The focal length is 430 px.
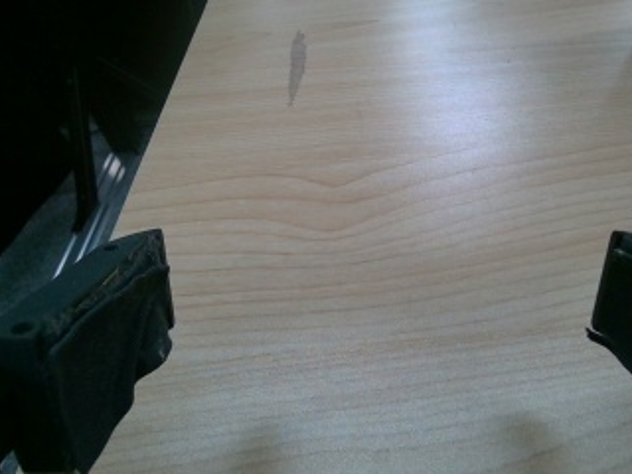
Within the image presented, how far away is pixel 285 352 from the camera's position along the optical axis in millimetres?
132

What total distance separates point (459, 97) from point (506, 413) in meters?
0.157

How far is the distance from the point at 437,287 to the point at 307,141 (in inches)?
3.89

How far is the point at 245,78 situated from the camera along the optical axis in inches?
9.94

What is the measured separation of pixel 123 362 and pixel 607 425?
116 millimetres

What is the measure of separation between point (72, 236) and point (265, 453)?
2.719 ft

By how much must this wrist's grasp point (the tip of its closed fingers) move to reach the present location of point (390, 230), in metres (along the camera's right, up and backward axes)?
(0.012, 0.010, -0.047)

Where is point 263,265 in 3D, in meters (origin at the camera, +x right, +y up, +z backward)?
(-0.019, -0.010, -0.156)

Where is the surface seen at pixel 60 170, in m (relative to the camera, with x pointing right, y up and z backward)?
(-0.484, 0.125, -0.834)

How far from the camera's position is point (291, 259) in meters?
0.157

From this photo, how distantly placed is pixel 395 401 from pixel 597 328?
5.5 cm

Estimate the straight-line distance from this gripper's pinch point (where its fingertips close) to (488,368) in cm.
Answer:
4.6

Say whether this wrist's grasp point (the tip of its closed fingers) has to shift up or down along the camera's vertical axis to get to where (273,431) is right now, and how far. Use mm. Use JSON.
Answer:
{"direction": "down", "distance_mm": 45}

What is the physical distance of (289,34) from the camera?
0.938ft

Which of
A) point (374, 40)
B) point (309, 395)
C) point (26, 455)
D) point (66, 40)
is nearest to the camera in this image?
point (26, 455)

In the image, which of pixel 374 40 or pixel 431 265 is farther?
pixel 374 40

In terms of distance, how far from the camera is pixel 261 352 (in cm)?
13.4

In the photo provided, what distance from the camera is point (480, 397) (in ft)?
0.377

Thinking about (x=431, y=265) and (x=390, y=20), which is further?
(x=390, y=20)

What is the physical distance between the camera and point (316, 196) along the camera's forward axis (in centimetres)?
17.7

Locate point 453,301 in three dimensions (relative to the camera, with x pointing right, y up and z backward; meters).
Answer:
(0.044, -0.021, -0.136)

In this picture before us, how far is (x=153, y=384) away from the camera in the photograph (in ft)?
0.430

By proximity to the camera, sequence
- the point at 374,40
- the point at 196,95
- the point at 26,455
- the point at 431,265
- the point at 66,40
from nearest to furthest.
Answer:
1. the point at 26,455
2. the point at 431,265
3. the point at 196,95
4. the point at 374,40
5. the point at 66,40

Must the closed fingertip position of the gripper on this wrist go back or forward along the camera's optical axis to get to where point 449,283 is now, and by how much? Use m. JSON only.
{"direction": "forward", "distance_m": 0.028}

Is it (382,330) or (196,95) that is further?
(196,95)

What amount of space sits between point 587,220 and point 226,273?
13.2cm

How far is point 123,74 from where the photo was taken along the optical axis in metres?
0.888
